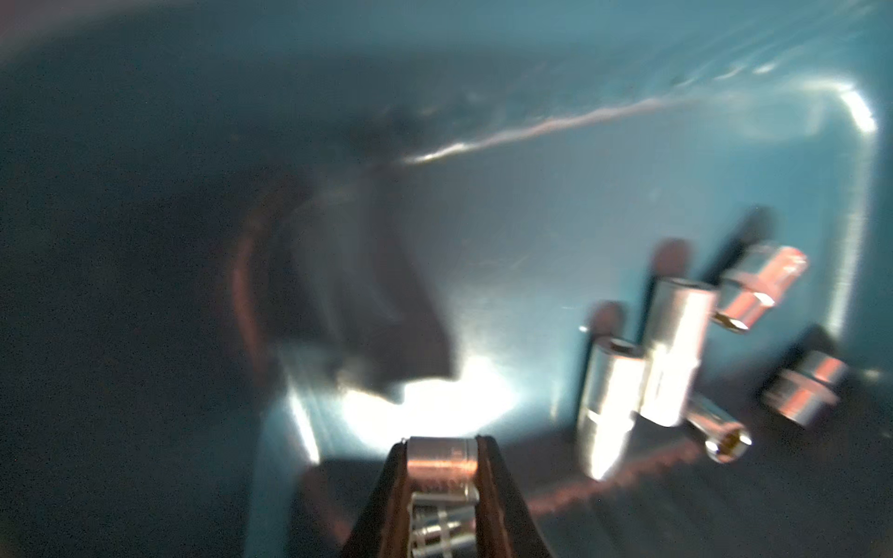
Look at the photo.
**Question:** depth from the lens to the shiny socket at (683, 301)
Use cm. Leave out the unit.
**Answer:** 10.1

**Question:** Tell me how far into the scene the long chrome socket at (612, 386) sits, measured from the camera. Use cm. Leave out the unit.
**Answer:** 10.8

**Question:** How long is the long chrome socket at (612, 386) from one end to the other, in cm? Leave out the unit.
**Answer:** 5.0

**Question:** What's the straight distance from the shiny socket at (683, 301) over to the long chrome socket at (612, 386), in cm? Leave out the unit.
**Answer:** 3.5

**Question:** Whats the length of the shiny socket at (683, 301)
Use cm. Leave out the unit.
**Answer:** 4.8

